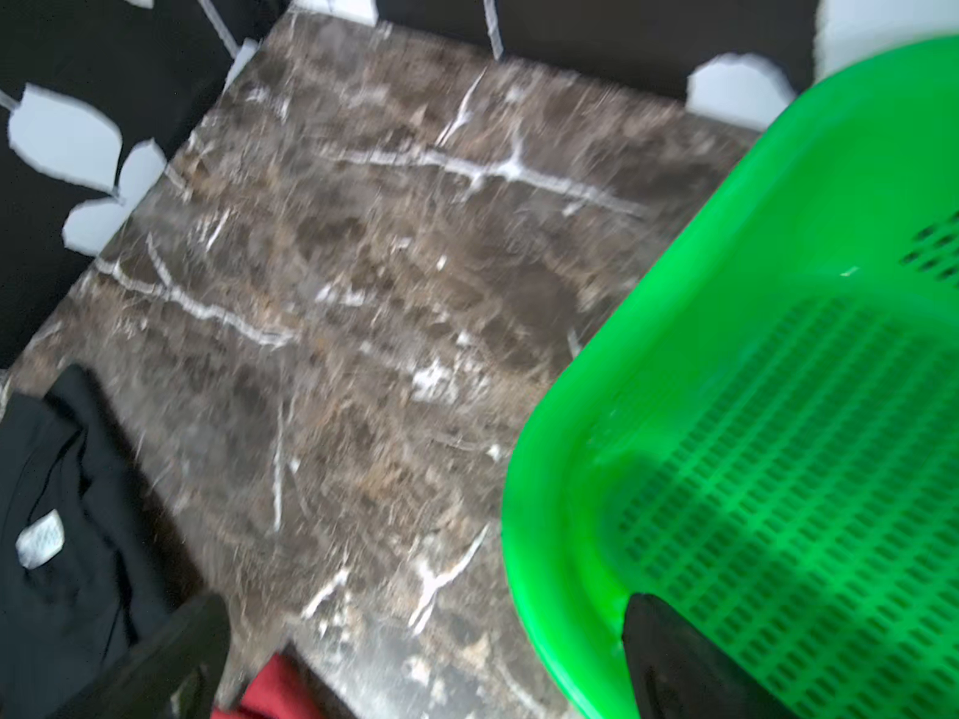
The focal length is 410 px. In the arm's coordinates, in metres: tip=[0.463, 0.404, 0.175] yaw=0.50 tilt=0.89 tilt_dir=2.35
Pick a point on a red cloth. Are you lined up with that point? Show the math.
Red cloth: pixel (276, 707)
Spot straight below the gripper: (510, 575)
Offset right in the image ≈ -0.133 m
Offset up in the image ≈ -0.065 m
Image right, in the arm's axes = (cos(yaw), sin(yaw)) = (cos(0.50), sin(0.50)) = (0.878, 0.479)
Image up, in the arm's axes = (-sin(yaw), cos(yaw)) = (-0.479, 0.878)
Move = offset right * image right + offset up * image up = -0.133 * (0.878, 0.479) + (-0.065) * (-0.479, 0.878) = (-0.086, -0.121) m
New position = tip + move = (0.463, 0.404) + (-0.086, -0.121) = (0.377, 0.283) m
Distance to move = sqrt((-0.086)^2 + (-0.121)^2) = 0.148 m
Lined up (within 0.02 m)? 0.148 >= 0.02, so no
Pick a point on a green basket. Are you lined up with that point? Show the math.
Green basket: pixel (761, 463)
Spot straight below the gripper: (510, 575)
Offset right in the image ≈ 0.128 m
Offset up in the image ≈ 0.051 m
Image right, in the arm's axes = (cos(yaw), sin(yaw)) = (cos(0.50), sin(0.50)) = (0.878, 0.479)
Image up, in the arm's axes = (-sin(yaw), cos(yaw)) = (-0.479, 0.878)
Move = offset right * image right + offset up * image up = 0.128 * (0.878, 0.479) + 0.051 * (-0.479, 0.878) = (0.088, 0.106) m
New position = tip + move = (0.463, 0.404) + (0.088, 0.106) = (0.551, 0.510) m
Distance to move = sqrt(0.088^2 + 0.106^2) = 0.138 m
Lined up (within 0.02 m)? 0.138 >= 0.02, so no
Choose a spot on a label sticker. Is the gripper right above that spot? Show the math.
Label sticker: pixel (41, 540)
Spot straight below the gripper: (510, 575)
Offset right in the image ≈ -0.370 m
Offset up in the image ≈ 0.016 m
Image right, in the arm's axes = (cos(yaw), sin(yaw)) = (cos(0.50), sin(0.50)) = (0.878, 0.479)
Image up, in the arm's axes = (-sin(yaw), cos(yaw)) = (-0.479, 0.878)
Move = offset right * image right + offset up * image up = -0.370 * (0.878, 0.479) + 0.016 * (-0.479, 0.878) = (-0.333, -0.163) m
New position = tip + move = (0.463, 0.404) + (-0.333, -0.163) = (0.130, 0.241) m
Distance to move = sqrt((-0.333)^2 + (-0.163)^2) = 0.371 m
Lined up (within 0.02 m)? 0.371 >= 0.02, so no
